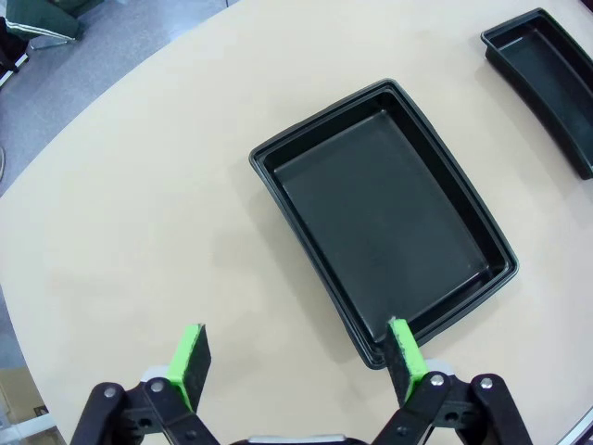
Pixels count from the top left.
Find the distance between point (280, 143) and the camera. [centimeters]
about 25.7 centimeters
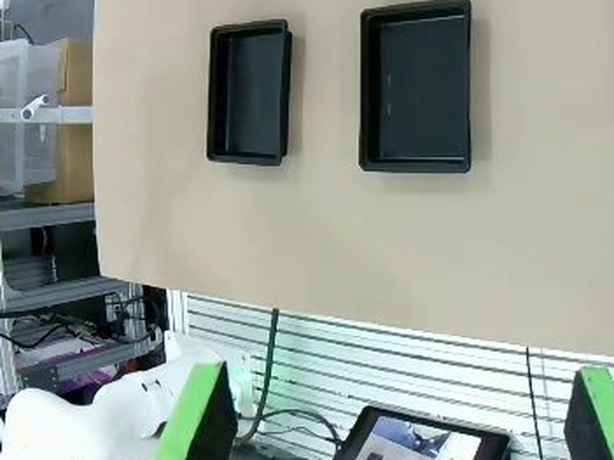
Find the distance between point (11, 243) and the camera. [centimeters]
about 249.7 centimeters
